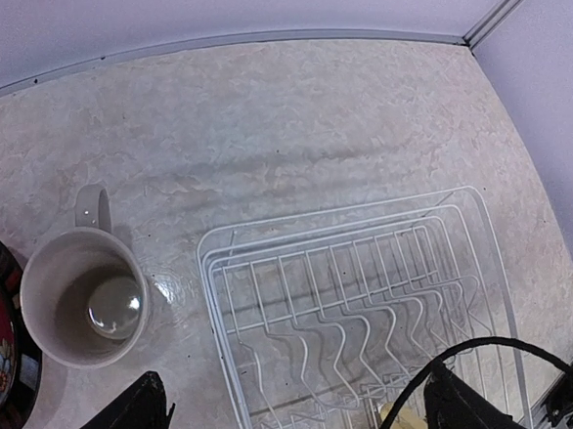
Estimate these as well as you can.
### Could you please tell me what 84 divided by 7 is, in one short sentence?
84 divided by 7 is 12.

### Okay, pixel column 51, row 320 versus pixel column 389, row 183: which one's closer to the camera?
pixel column 51, row 320

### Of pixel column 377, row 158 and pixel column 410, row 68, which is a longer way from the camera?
pixel column 410, row 68

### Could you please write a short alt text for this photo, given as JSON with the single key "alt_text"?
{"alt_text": "A pale mug and a white wire rack on a light patterned surface, seen from above"}

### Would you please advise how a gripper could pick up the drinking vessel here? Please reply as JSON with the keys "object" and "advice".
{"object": "mug", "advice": "Grasp it gently by the handle or rim and keep it upright, in case there is liquid inside."}

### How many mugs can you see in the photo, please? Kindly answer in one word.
One

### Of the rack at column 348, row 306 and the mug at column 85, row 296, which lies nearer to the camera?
the mug

